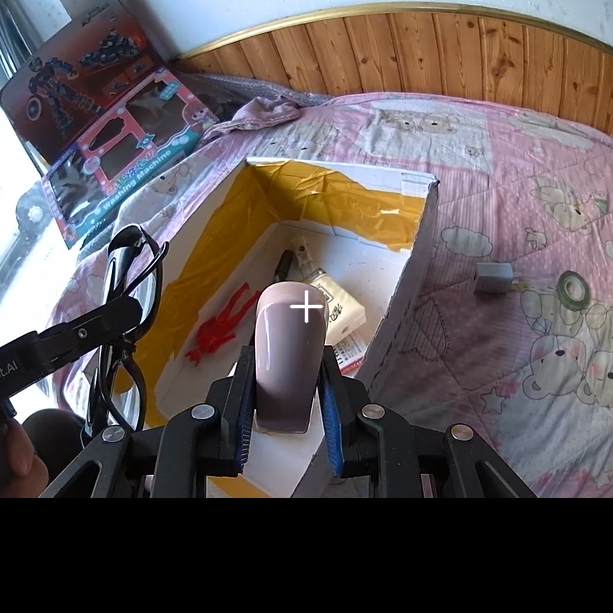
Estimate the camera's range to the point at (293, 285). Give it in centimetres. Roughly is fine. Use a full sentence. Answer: The distance from the camera to the point at (293, 285) is 10cm.
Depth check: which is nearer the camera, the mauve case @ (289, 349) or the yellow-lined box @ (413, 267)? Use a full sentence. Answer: Between the mauve case @ (289, 349) and the yellow-lined box @ (413, 267), the one more in the foreground is the mauve case.
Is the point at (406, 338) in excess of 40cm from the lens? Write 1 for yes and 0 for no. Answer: 0
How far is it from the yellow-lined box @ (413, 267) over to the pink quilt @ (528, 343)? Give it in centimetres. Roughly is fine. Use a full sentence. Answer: The Euclidean distance from the yellow-lined box @ (413, 267) to the pink quilt @ (528, 343) measures 17cm.
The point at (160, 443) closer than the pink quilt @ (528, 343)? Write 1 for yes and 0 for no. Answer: 1
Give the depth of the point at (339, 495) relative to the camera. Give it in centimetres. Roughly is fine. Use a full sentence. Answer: The image puts the point at (339, 495) at a depth of 19cm.
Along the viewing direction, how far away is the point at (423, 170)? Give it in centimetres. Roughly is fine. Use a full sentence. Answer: The point at (423, 170) is at a depth of 43cm.
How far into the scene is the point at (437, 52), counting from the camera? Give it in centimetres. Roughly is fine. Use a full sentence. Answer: The z-distance from the camera to the point at (437, 52) is 47cm.
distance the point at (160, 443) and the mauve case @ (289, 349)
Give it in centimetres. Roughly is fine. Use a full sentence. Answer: Measured point to point, the point at (160, 443) and the mauve case @ (289, 349) are 5cm apart.
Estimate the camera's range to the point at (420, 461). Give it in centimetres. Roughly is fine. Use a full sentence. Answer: The distance from the camera to the point at (420, 461) comes out to 6cm.
